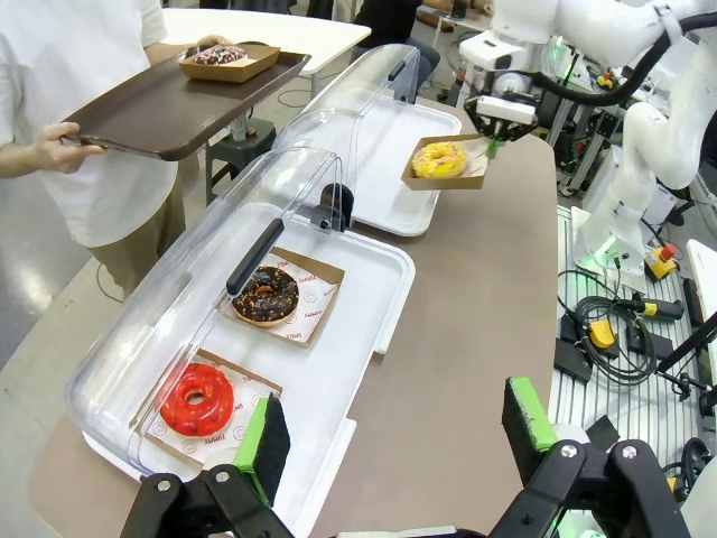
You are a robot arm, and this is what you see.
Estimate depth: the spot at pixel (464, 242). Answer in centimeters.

About 68.2 centimeters from the camera.

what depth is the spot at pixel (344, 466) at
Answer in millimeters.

It's about 433 millimeters away.

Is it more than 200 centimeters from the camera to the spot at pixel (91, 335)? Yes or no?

No.

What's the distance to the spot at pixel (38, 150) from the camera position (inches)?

It's 16.9 inches away.

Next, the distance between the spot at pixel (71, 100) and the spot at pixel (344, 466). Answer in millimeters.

approx 658 millimeters

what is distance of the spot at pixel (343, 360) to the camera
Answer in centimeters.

Depth: 50.6 centimeters.

